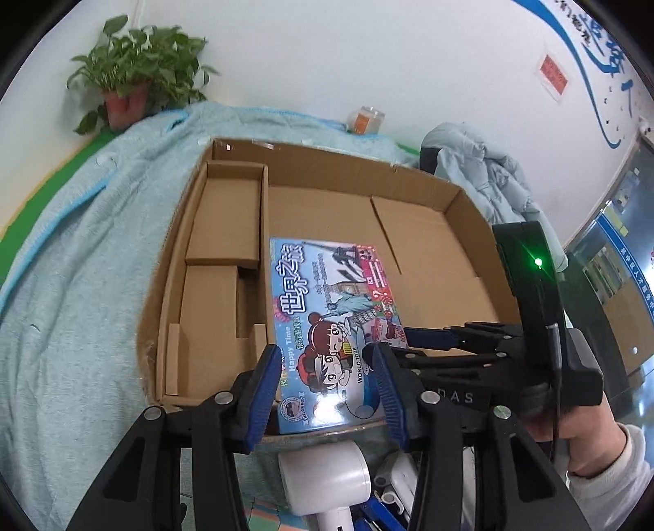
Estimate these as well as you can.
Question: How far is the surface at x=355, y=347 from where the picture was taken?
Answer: Roughly 0.215 metres.

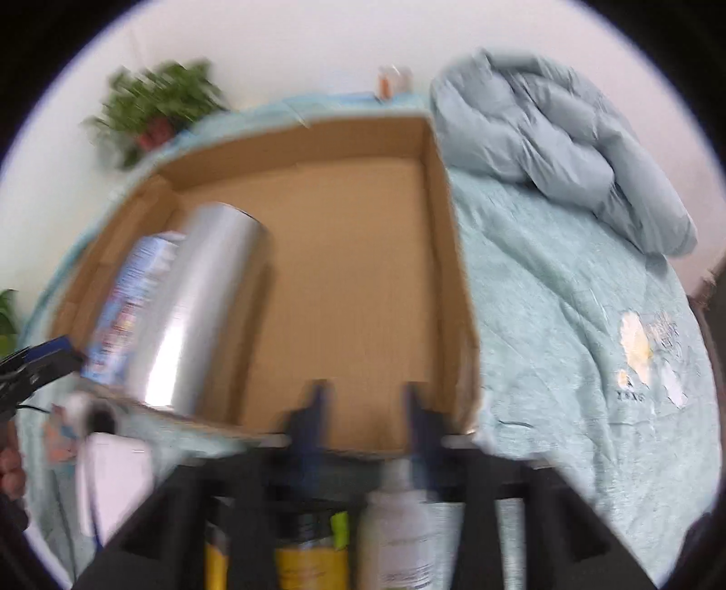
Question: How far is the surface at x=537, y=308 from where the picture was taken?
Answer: Roughly 0.218 metres.

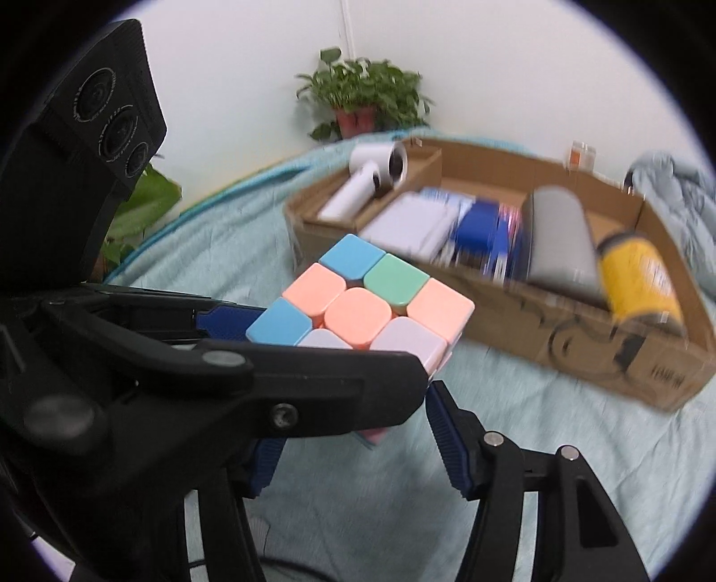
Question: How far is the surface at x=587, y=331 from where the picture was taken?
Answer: Roughly 0.134 metres.

